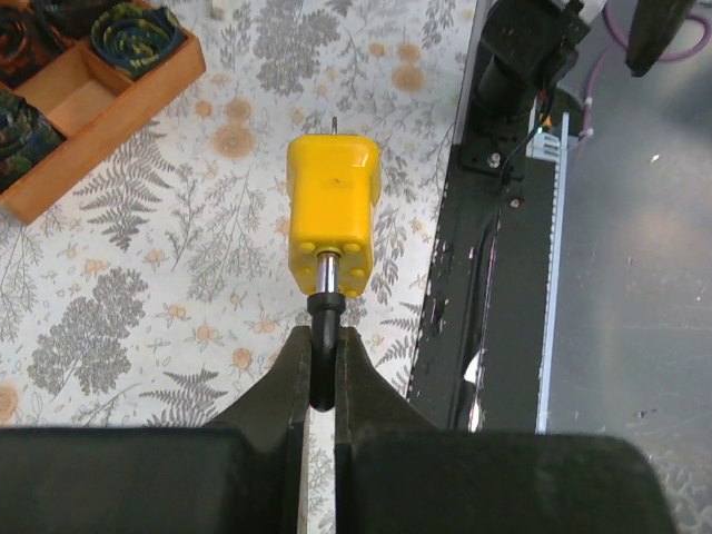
[request] Estimate depth: the point at (372, 124). Reply in plain English.
[reply] The point at (372, 124) lies at roughly 0.543 meters from the camera.
[request] Which one is less deep in the scene, the point at (305, 411) or the point at (77, 201)? Reply in plain English.
[reply] Between the point at (305, 411) and the point at (77, 201), the one that comes first in depth is the point at (305, 411).
[request] What's the depth to the point at (452, 204)? Reply in plain English.
[reply] The estimated depth of the point at (452, 204) from the camera is 0.514 meters.
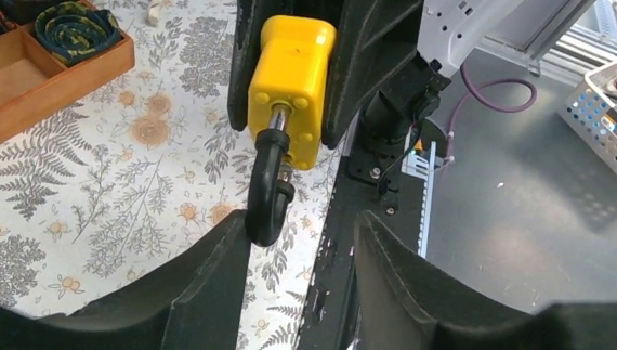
[request] Estimate depth: the point at (371, 198). Reply in plain English.
[reply] The point at (371, 198) lies at roughly 0.590 meters from the camera.
[request] Which one is less deep in the scene, the point at (403, 169) or the point at (101, 280)? Reply in plain English.
[reply] Between the point at (403, 169) and the point at (101, 280), the one that comes first in depth is the point at (101, 280).
[request] What's the depth to the point at (462, 264)? Reply in plain English.
[reply] The estimated depth of the point at (462, 264) from the camera is 0.577 meters.
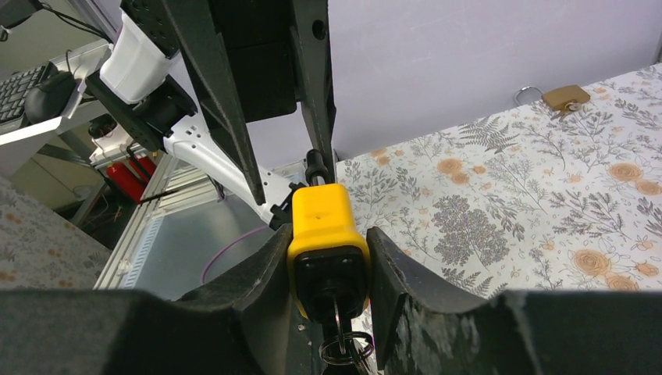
[request] Estimate depth: the point at (460, 28). Reply in plain English.
[reply] The point at (460, 28) lies at roughly 0.652 meters from the camera.
[request] Which one is less deep in the scene, the point at (38, 142) or the point at (570, 226)? Reply in plain English.
[reply] Between the point at (38, 142) and the point at (570, 226), the one that comes first in depth is the point at (570, 226).
[request] What's the depth to the point at (300, 62)? Reply in plain English.
[reply] The estimated depth of the point at (300, 62) from the camera is 0.179 meters.
